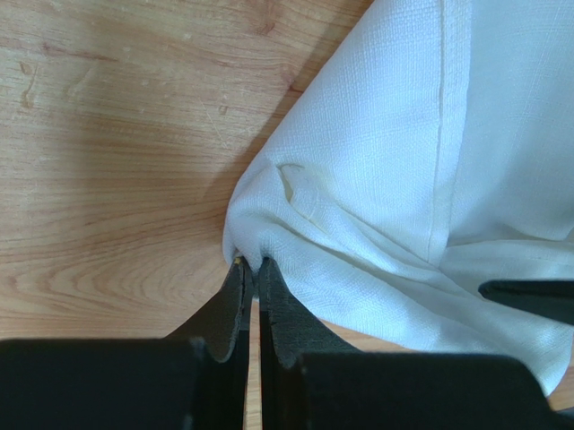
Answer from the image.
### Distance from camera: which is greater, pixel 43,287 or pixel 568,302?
pixel 568,302

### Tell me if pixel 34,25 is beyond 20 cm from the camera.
no

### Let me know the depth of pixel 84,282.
14.3 cm

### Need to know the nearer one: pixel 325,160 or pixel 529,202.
pixel 325,160

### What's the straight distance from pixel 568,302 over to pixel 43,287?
20.7 cm

